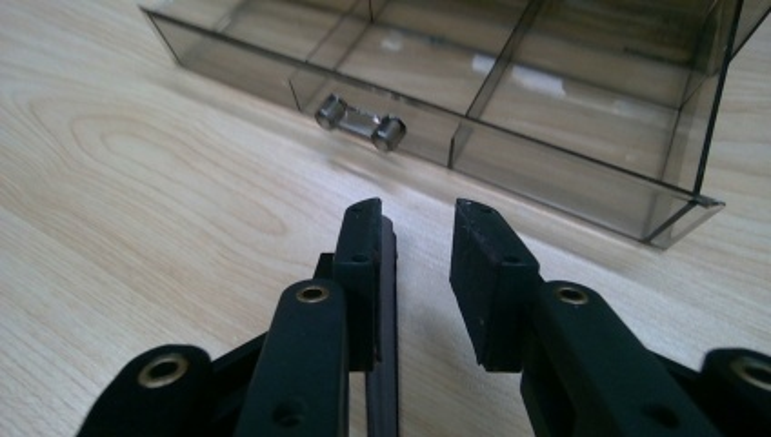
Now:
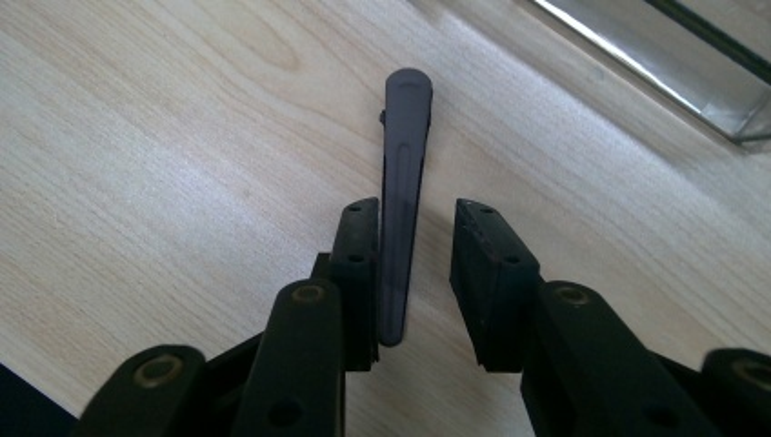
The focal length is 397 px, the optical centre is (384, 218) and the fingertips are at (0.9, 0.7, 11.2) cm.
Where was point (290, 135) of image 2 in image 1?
[276, 284]
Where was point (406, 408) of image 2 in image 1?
out of view
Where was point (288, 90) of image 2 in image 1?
[276, 250]
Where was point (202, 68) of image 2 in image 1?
[206, 241]
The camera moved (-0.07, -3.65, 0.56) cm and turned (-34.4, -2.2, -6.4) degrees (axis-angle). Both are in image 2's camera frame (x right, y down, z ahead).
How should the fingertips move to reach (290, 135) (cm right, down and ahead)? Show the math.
Match in image 1: (276, 284)
Lens distortion: small
With the camera's turn undone = (276, 284) rotated by (34.4, 2.2, 6.4) degrees = (290, 21)
Parallax in y = 21 − 135 = -114 px
Pixels from centre = 21 − 218 = -197 px
Depth = (focal length × move down − pixels from centre × move ahead) ÷ parallax = (397 × (-3.65) − (-197) × 0.56) ÷ (-114) = (-1449.05 − (-110.32)) ÷ (-114) = -1338.73 ÷ (-114) = 11.7 cm
Right of the camera = (x − centre x) × depth ÷ focal length = (290 − 384) × 11.7 ÷ 397 = -2.8 cm
Down from the camera = (y − centre y) × depth ÷ focal length = (135 − 218) × 11.7 ÷ 397 = -2.4 cm
From the fingertips = (right, down, depth) − fingertips = (-2.8, -2.4, 11.7) − (0.9, 0.7, 11.2) = (-3.7, -3.1, 0.5) cm
Between the fingers? no
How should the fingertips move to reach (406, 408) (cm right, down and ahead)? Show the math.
Match in image 1: out of view, so can't triangulate
Estimated depth ≈ 12.2 cm
Right of the camera = (x − centre x) × depth ÷ focal length = (406 − 384) × 12.2 ÷ 397 = 0.7 cm
Down from the camera = (y − centre y) × depth ÷ focal length = (408 − 218) × 12.2 ÷ 397 = 5.8 cm
From the fingertips = (right, down, depth) − fingertips = (0.7, 5.8, 12.2) − (0.9, 0.7, 11.2) = (-0.2, 5.1, 1.0) cm
Between the fingers? no
